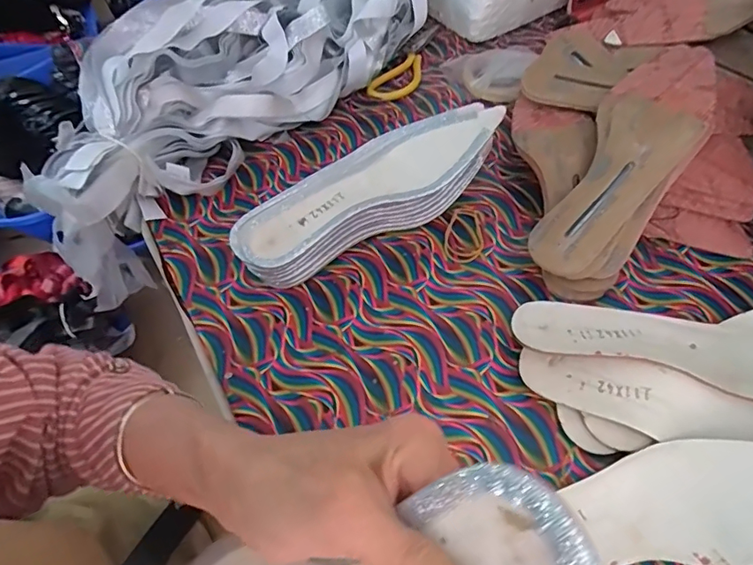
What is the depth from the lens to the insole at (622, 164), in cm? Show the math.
Edge pixels: (700, 53), (551, 273)
Real size across the view ≈ 25.0 cm
Size in pixels = √((700 − 551)² + (273 − 53)²) = 266 px
Focal length ≈ 490 px
Distance from the camera = focal length × real size ÷ size in pixels = 490 × 25.0 ÷ 266 = 46.1 cm
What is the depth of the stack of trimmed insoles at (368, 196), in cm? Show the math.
Edge pixels: (230, 248), (506, 110)
Real size across the view ≈ 30.4 cm
Size in pixels = √((506 − 230)² + (248 − 110)²) = 309 px
Distance from the camera = focal length × real size ÷ size in pixels = 490 × 30.4 ÷ 309 = 48.2 cm
